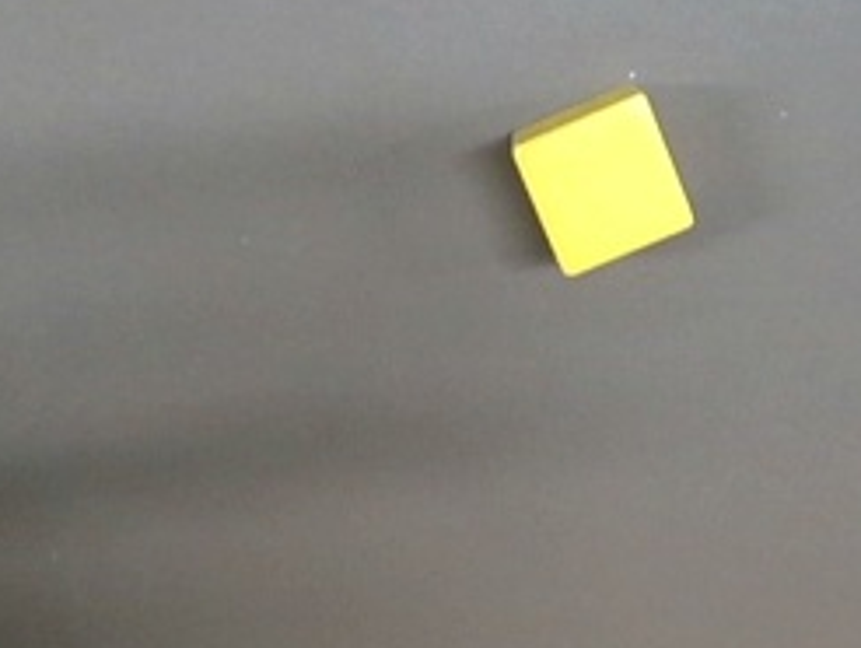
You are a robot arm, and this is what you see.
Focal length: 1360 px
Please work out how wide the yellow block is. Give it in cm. 4.8
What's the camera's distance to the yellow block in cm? 46.7
